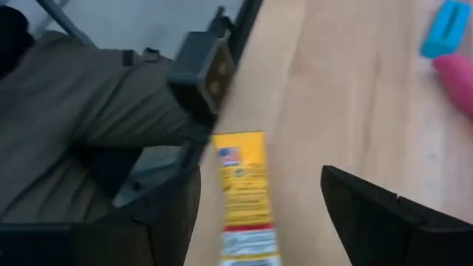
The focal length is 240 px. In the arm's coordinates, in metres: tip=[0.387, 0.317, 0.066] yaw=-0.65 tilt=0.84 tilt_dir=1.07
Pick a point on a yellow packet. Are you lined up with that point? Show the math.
Yellow packet: pixel (250, 243)
Where the gripper would land if it went straight down: (266, 197)
Gap right in the image ≈ -0.011 m
Gap up in the image ≈ -0.026 m
Image right, in the arm's axes = (cos(yaw), sin(yaw)) = (cos(-0.65), sin(-0.65)) = (0.796, -0.605)
Image up, in the arm's axes = (-sin(yaw), cos(yaw)) = (0.605, 0.796)
Move = gap right * image right + gap up * image up = -0.011 * (0.796, -0.605) + (-0.026) * (0.605, 0.796) = (-0.024, -0.014) m
Target = tip + move = (0.387, 0.317) + (-0.024, -0.014) = (0.363, 0.303) m
Distance to move = sqrt((-0.024)^2 + (-0.014)^2) = 0.028 m
Lined up (within 0.02 m)? 0.028 >= 0.02, so no
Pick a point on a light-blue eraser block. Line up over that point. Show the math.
Light-blue eraser block: pixel (442, 41)
Where the gripper would land if it went straight down: (266, 197)
Gap right in the image ≈ 0.139 m
Gap up in the image ≈ 0.112 m
Image right, in the arm's axes = (cos(yaw), sin(yaw)) = (cos(-0.65), sin(-0.65)) = (0.796, -0.605)
Image up, in the arm's axes = (-sin(yaw), cos(yaw)) = (0.605, 0.796)
Move = gap right * image right + gap up * image up = 0.139 * (0.796, -0.605) + 0.112 * (0.605, 0.796) = (0.178, 0.005) m
Target = tip + move = (0.387, 0.317) + (0.178, 0.005) = (0.565, 0.322) m
Distance to move = sqrt(0.178^2 + 0.005^2) = 0.178 m
Lined up before the move (within 0.02 m)? 0.178 >= 0.02, so no
